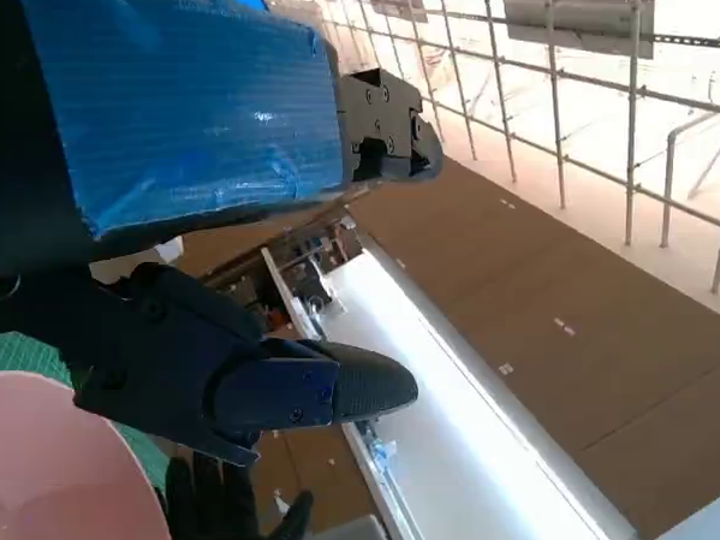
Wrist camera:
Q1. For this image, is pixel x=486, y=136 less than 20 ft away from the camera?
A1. Yes.

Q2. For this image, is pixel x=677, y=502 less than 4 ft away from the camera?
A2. No.

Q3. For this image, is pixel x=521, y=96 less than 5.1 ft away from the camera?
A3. No.

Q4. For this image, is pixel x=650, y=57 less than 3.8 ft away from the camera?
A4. No.

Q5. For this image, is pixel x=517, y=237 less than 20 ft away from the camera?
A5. Yes.

